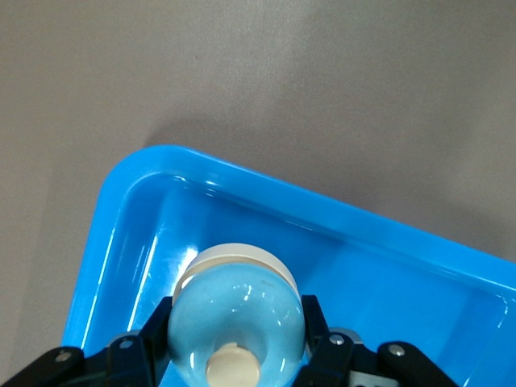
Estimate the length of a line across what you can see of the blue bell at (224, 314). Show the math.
True size: about 5.2 cm
Edges: (170, 314), (303, 314)
Size in the image = 303 - 170 = 133 px
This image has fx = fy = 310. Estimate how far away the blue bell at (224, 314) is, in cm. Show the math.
Distance = focal length * true size / size in the image = 310 * 5.2 / 133 = 12.1 cm
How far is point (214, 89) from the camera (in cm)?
16.6
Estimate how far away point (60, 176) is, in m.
0.177
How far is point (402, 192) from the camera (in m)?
0.177
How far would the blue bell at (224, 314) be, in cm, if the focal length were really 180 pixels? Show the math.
Distance = focal length * true size / size in the image = 180 * 5.2 / 133 = 7.0 cm
